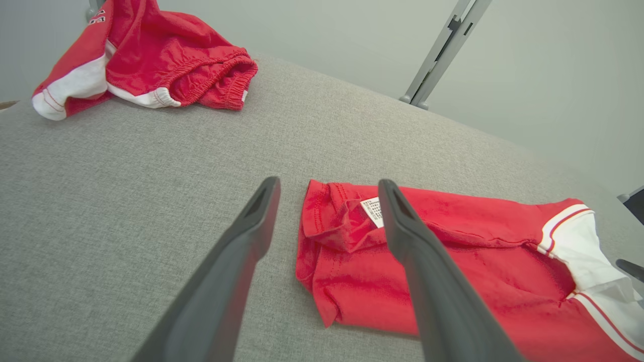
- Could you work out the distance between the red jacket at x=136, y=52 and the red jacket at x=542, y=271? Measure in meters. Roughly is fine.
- Roughly 0.53 m
